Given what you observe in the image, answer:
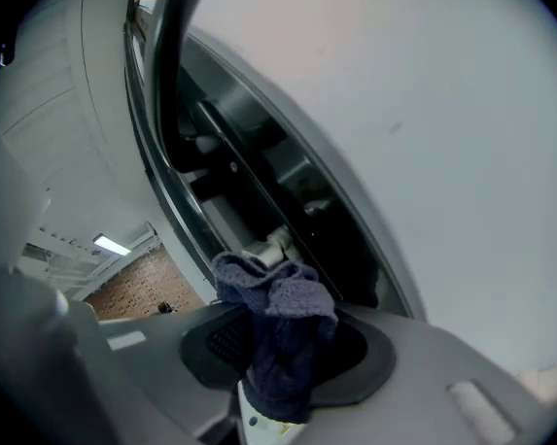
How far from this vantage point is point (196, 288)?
6.914ft

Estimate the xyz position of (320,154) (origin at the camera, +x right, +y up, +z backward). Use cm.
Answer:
(2.3, 3.8, -7.5)

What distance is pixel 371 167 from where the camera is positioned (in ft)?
0.213

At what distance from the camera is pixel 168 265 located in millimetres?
2897

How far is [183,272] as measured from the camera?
2.109m

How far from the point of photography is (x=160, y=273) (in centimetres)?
277.2

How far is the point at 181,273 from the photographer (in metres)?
2.968

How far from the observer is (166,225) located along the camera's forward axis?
2185 mm

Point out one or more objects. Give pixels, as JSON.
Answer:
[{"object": "blue cloth", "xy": [280, 352]}]

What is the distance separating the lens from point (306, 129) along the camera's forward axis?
0.085 m

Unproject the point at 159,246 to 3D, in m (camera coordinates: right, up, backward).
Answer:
(-2.790, -0.539, -2.919)
